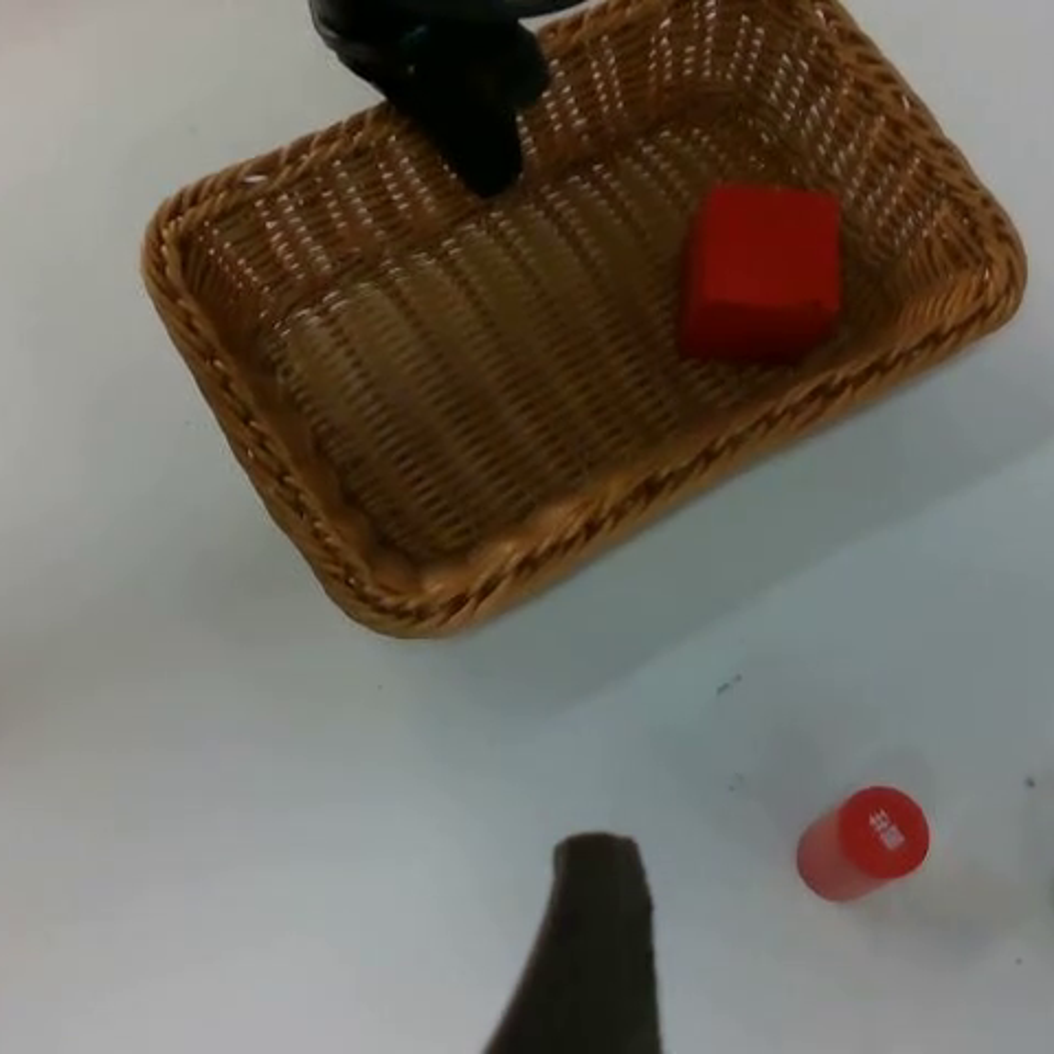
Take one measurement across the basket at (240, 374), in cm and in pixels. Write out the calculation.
Real size ≈ 29.8 cm
Edge pixels: (238, 458), (911, 90)
Apparent size = √((911 − 238)² + (458 − 90)²) = 767 px
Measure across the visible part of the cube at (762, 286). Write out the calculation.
Real size ≈ 6.5 cm
Edge pixels: (758, 360), (768, 187)
Apparent size = √((768 − 758)² + (360 − 187)²) = 173 px
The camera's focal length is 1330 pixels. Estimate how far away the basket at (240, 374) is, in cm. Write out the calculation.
Depth = focal length × real size / apparent size = 1330 × 29.8 / 767 = 51.7 cm
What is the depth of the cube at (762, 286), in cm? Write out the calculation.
Depth = focal length × real size / apparent size = 1330 × 6.5 / 173 = 50.0 cm
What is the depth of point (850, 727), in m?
0.498
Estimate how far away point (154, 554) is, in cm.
51.4
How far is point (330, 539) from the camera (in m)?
0.448
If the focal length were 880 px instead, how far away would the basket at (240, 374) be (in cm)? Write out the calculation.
Depth = focal length × real size / apparent size = 880 × 29.8 / 767 = 34.2 cm
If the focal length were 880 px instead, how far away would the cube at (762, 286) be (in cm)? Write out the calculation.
Depth = focal length × real size / apparent size = 880 × 6.5 / 173 = 33.1 cm
